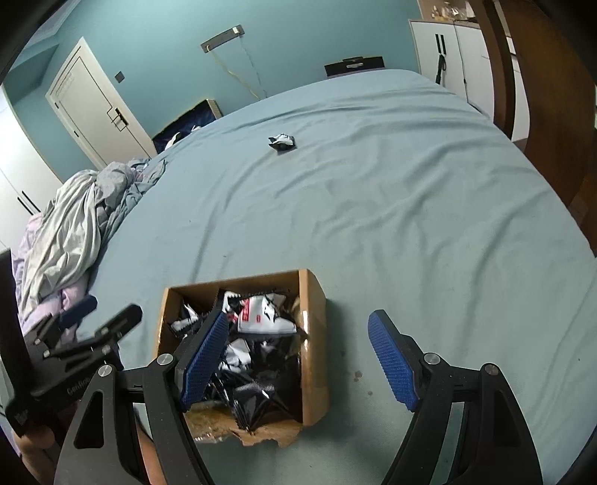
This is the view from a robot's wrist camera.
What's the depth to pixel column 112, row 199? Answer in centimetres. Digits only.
59.8
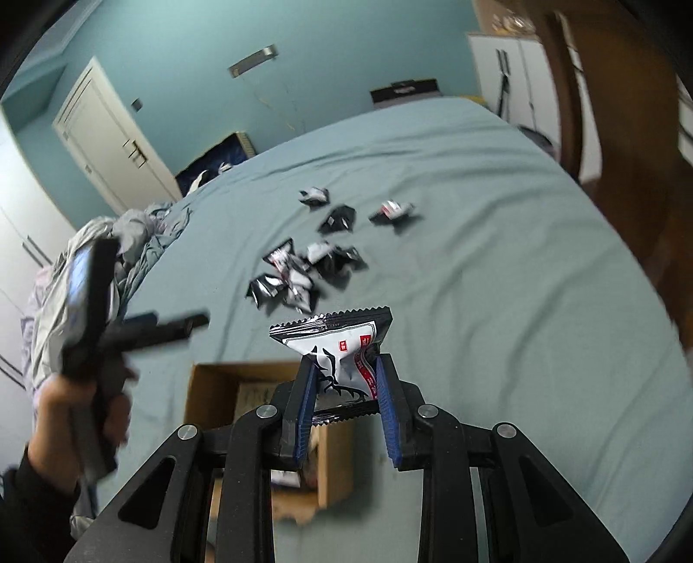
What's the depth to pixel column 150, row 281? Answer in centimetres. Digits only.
62.3
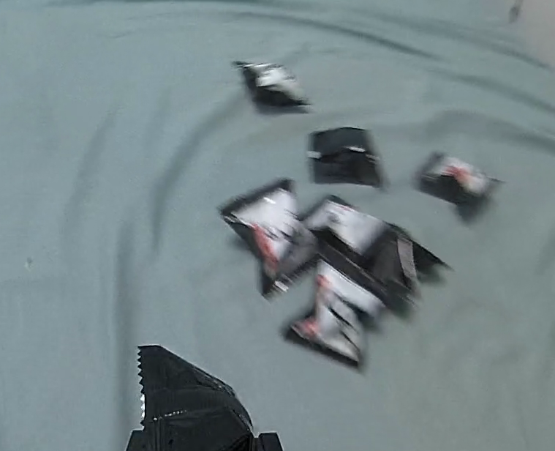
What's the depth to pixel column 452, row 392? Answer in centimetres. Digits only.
27.3
